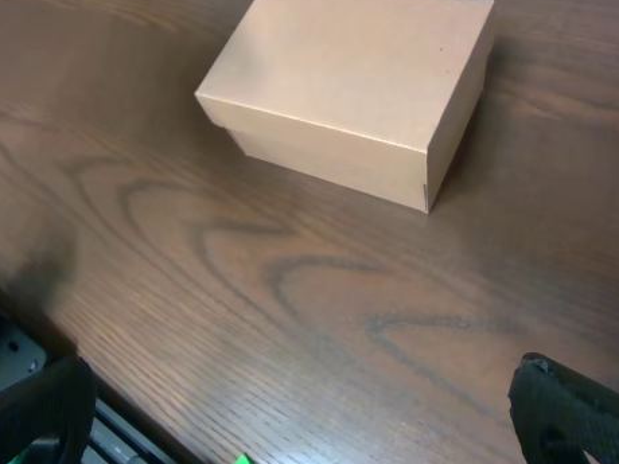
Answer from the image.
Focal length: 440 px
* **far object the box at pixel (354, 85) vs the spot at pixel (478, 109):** The spot at pixel (478, 109)
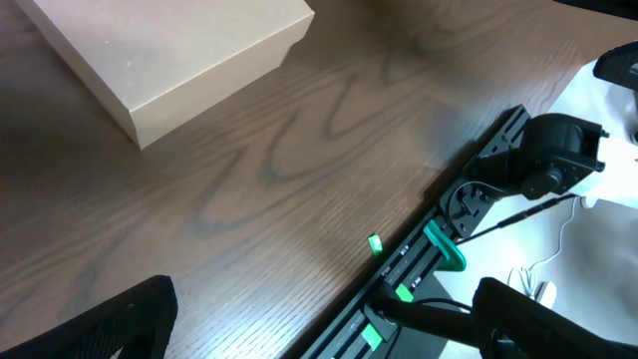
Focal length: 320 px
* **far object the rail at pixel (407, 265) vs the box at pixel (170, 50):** The rail
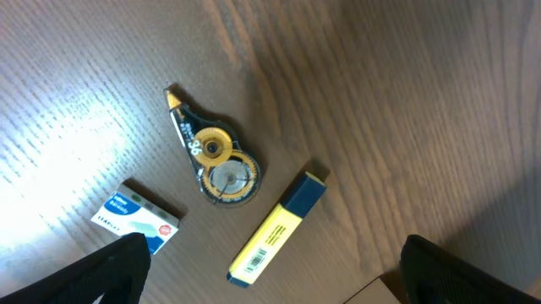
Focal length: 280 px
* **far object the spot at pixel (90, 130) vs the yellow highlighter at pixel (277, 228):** The yellow highlighter at pixel (277, 228)
